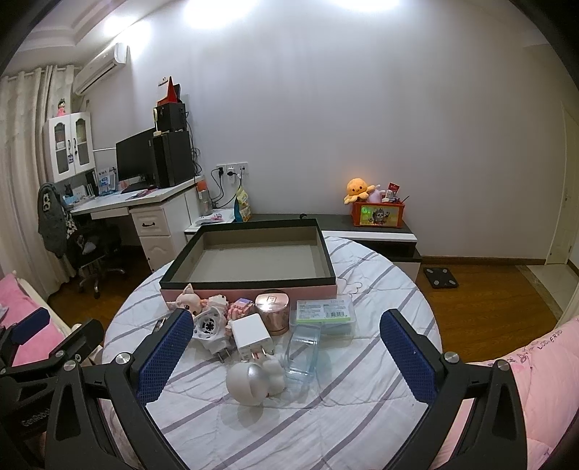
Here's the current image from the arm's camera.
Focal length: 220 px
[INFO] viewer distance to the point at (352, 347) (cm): 26.3
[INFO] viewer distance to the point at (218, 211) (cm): 160.2
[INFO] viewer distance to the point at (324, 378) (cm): 22.6
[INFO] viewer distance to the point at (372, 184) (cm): 142.0
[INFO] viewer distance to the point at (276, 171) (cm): 149.1
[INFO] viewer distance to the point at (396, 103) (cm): 111.6
